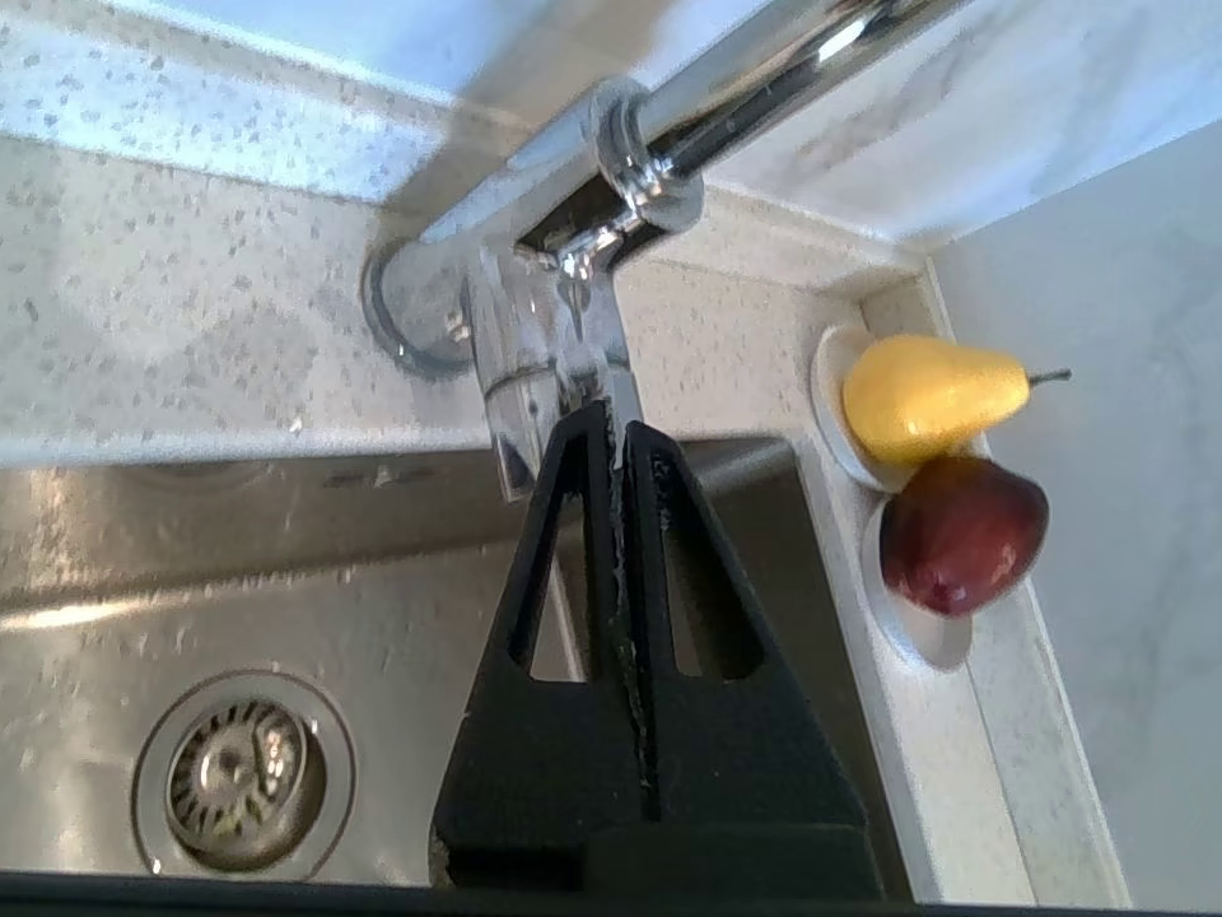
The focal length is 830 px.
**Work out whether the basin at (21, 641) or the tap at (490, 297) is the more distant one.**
The basin.

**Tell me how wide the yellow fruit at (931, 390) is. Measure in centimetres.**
8.2cm.

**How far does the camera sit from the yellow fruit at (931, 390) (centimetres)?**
44.2cm.

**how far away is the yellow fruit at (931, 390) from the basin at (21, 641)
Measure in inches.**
18.7in.

